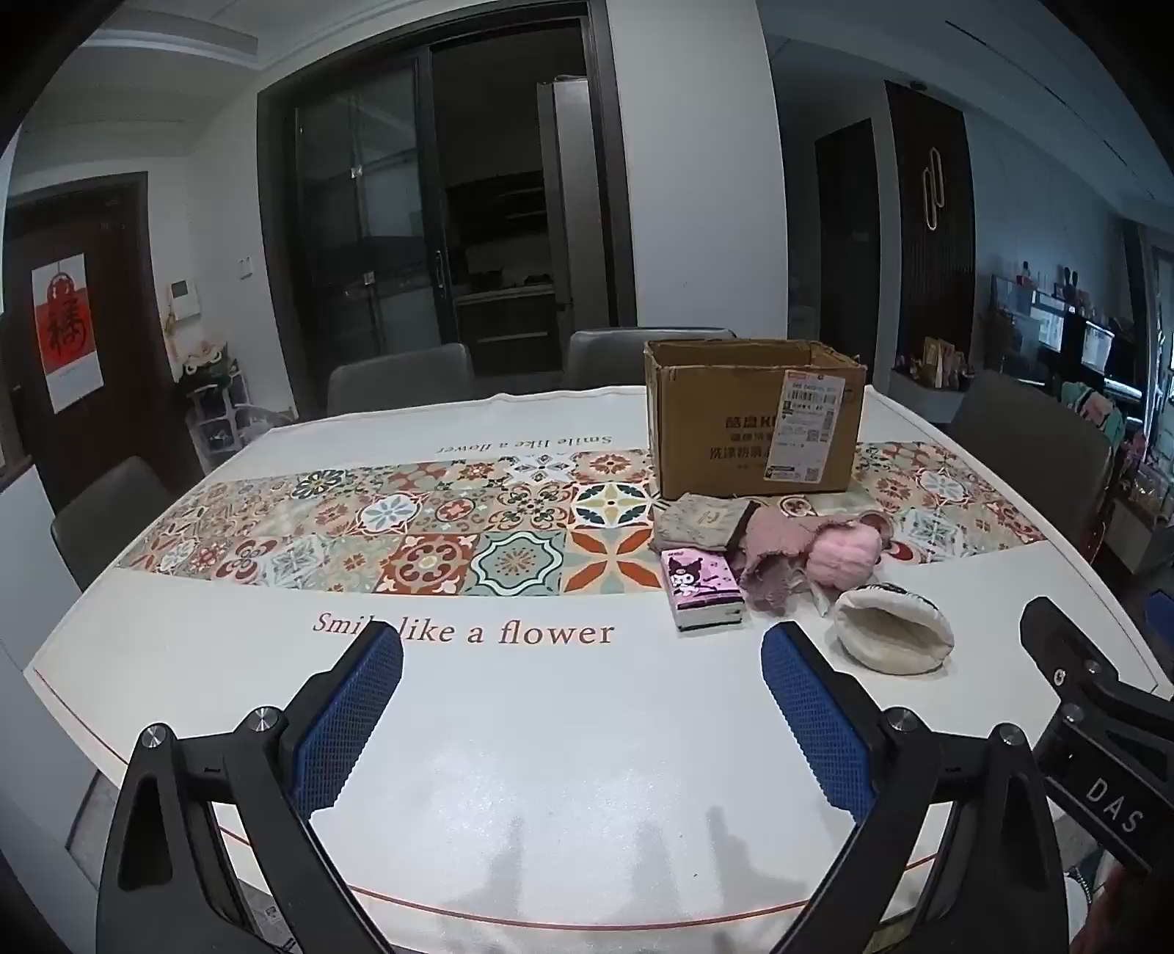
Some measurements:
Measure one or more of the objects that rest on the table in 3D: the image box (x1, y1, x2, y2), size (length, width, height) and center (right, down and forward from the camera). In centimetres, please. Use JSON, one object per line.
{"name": "white plush hat", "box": [830, 583, 955, 675], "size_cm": [10.7, 2.9, 5.9], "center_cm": [21.9, 10.9, 24.9]}
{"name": "pink tissue pack", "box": [660, 548, 744, 631], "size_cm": [6.6, 5.3, 2.9], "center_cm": [8.9, 8.9, 34.1]}

